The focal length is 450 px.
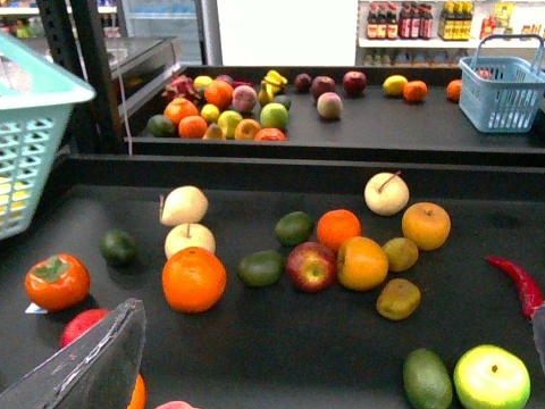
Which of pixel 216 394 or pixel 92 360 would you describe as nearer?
pixel 92 360

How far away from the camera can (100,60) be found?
103.9 centimetres

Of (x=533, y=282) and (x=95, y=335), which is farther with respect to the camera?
(x=533, y=282)

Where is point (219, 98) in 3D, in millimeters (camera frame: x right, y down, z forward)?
(-193, -392, 1696)

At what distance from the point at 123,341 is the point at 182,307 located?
624mm

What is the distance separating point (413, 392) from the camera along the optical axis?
1.773 feet

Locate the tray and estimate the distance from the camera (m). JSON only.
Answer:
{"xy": [310, 382], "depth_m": 0.593}

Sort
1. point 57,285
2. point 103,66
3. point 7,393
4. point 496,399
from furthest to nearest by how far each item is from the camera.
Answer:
point 103,66
point 57,285
point 496,399
point 7,393

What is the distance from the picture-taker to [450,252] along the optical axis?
826 millimetres

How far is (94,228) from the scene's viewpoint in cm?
93.5

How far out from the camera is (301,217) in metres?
0.881

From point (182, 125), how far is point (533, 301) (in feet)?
3.468

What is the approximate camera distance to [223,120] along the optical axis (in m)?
1.419

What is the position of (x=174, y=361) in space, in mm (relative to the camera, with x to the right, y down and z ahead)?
(-137, 220, 634)

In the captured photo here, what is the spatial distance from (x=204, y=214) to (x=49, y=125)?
45.2 centimetres

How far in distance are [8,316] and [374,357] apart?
569mm

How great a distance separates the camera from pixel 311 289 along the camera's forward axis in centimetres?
72.6

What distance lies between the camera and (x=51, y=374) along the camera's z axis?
0.077 metres
